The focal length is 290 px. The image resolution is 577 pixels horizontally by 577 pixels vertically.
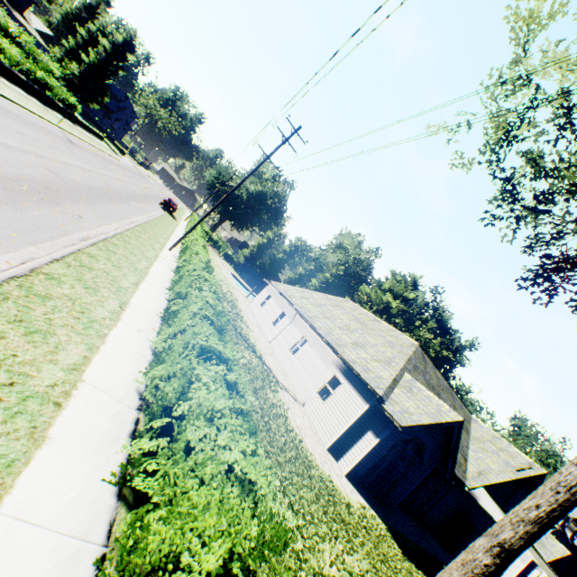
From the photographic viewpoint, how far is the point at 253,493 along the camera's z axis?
323 centimetres

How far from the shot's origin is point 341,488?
10.8 meters

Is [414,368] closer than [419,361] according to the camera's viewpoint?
Yes

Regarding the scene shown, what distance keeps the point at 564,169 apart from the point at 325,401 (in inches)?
506

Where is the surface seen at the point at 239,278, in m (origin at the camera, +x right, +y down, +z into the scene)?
(-8.43, -1.78, 49.47)

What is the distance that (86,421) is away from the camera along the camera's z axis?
4.23 meters

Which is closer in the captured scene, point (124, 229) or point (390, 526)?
point (390, 526)

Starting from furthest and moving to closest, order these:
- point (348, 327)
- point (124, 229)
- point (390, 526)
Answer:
point (348, 327) > point (124, 229) > point (390, 526)

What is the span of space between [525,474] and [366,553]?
55.8 feet

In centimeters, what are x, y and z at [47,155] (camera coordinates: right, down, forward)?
(-1132, -624, 1355)

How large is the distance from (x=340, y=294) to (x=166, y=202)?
50323mm

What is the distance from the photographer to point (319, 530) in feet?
23.8

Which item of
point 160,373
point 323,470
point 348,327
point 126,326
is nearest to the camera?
point 160,373

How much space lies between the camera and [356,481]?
41.4ft

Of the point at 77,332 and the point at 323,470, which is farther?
the point at 323,470

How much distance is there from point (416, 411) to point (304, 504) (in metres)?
7.30

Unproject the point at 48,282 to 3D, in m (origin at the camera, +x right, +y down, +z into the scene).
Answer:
(-5.02, -0.12, 6.03)

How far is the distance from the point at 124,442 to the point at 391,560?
9751 millimetres

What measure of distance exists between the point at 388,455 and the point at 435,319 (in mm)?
69858

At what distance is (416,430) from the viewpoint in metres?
12.9

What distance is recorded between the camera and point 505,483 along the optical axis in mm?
18781

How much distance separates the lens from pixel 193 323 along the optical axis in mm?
6441

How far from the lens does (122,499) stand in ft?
12.3
